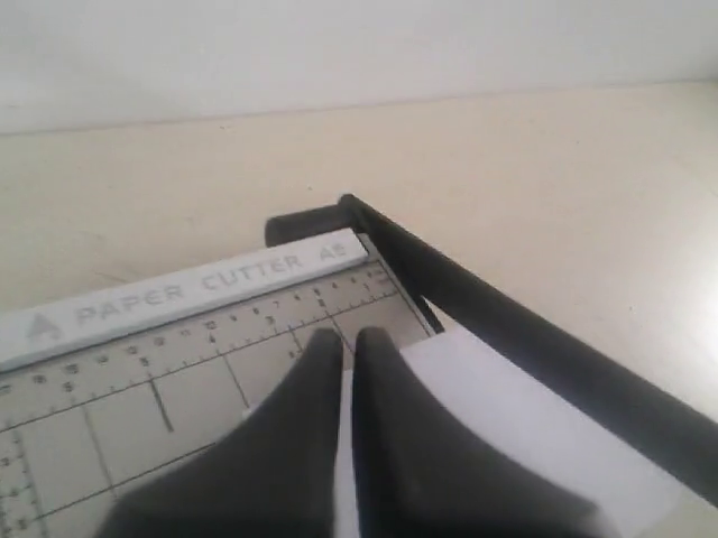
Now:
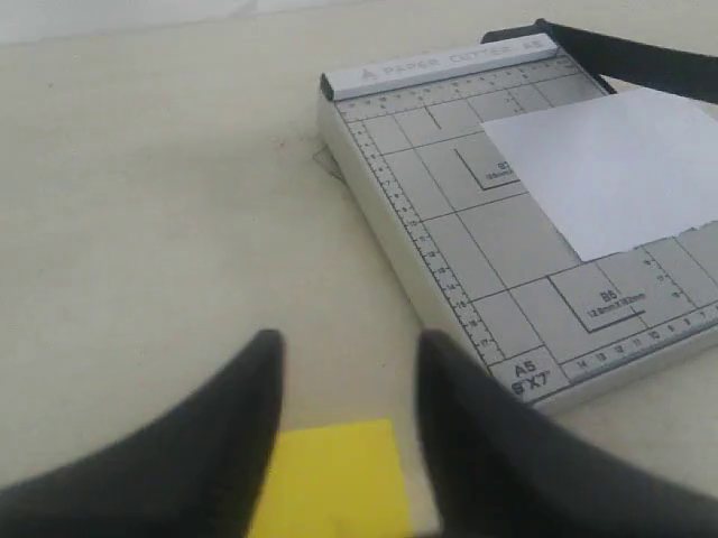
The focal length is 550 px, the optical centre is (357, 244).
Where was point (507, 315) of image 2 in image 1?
out of view
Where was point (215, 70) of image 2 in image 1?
out of view
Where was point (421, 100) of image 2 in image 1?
[145, 365]
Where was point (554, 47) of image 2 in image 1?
[363, 254]
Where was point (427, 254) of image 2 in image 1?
out of view
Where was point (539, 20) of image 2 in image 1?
[346, 196]
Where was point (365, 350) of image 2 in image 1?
out of view
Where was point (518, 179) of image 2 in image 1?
out of view
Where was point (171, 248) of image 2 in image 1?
out of view
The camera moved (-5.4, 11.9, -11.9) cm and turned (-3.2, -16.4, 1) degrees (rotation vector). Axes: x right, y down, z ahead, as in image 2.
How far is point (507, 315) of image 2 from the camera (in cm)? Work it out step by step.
Match in image 1: out of view, so can't triangulate
Depth by eye ≈ 25.0 cm
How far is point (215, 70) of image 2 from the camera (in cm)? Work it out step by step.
Match in image 1: out of view, so can't triangulate
Depth by eye ≈ 40.4 cm
